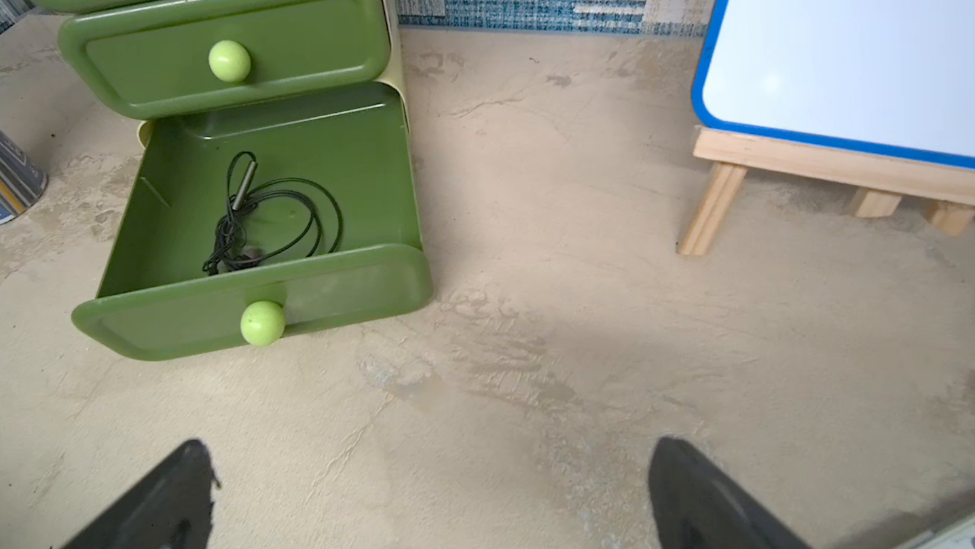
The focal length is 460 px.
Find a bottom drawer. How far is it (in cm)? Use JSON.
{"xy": [163, 312], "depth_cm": 26.0}
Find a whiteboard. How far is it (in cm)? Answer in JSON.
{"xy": [900, 26], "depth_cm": 20.9}
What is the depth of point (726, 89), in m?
0.24
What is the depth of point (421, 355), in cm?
28.5
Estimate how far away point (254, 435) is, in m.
0.27
